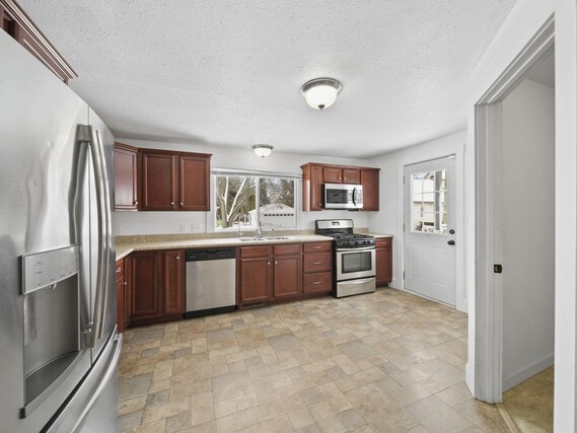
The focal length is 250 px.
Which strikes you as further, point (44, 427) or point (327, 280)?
point (327, 280)

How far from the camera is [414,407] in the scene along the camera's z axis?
168cm

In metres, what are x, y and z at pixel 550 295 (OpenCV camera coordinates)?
(2.10, 0.64, 2.05)

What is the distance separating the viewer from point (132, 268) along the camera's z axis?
2.80 m

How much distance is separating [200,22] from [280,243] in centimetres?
265

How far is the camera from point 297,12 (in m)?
1.29

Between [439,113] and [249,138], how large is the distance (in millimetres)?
2261

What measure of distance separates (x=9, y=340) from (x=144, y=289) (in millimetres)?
2638

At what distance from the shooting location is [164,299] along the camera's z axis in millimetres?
2935

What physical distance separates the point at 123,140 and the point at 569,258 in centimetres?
418

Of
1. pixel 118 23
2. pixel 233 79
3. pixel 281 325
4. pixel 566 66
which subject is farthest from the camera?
pixel 281 325

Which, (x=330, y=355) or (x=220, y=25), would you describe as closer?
(x=220, y=25)

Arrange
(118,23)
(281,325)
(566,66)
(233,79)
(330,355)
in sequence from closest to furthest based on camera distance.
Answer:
1. (566,66)
2. (118,23)
3. (233,79)
4. (330,355)
5. (281,325)

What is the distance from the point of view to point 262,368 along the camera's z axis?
2.08m

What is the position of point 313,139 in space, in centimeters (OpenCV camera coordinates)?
(35, -108, 353)

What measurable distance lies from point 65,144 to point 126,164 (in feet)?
8.23

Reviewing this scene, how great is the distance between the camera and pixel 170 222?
357cm

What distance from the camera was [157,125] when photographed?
114 inches

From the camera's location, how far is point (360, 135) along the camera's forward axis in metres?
3.37

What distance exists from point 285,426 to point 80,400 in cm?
121

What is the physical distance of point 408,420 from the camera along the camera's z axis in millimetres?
1574

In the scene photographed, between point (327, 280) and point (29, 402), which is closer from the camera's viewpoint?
point (29, 402)

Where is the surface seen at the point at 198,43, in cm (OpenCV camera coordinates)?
(-55, -106, 151)
